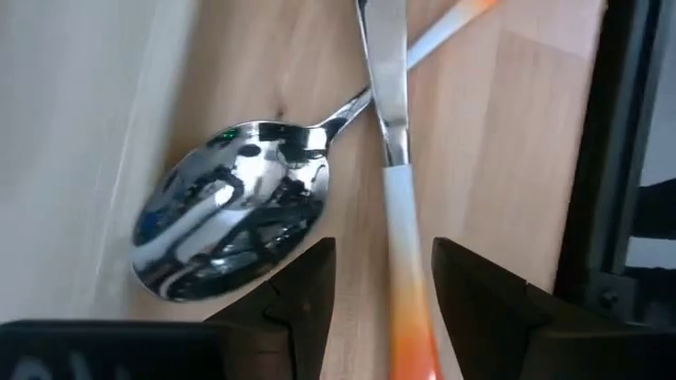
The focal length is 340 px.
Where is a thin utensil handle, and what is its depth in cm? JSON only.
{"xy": [447, 26], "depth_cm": 12.5}
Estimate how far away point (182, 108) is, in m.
0.106
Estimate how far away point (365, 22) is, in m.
0.115
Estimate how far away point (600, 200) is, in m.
0.135
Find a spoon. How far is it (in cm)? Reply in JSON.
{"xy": [233, 207], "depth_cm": 10.2}
